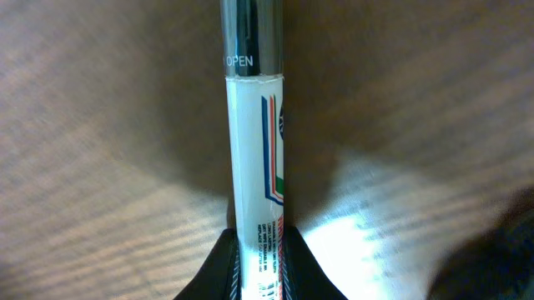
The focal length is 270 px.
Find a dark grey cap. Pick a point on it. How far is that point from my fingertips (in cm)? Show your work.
Where the fingertips would meet: at (263, 248), depth ~ 9.5 cm
Dark grey cap: at (251, 16), depth ~ 6.5 cm
Ahead = object depth - fingertip depth = 6.5 - 9.5 = -3.0 cm
Right of the fingertips ~ -0.3 cm
Down from the fingertips ~ -6.7 cm
Total distance = sqrt(ahead**2 + right**2 + down**2) = sqrt((-3.0)**2 + (-0.3)**2 + (-6.7)**2) = 7.3 cm
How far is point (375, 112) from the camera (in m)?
0.08
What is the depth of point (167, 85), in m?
0.08
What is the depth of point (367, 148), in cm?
8.2
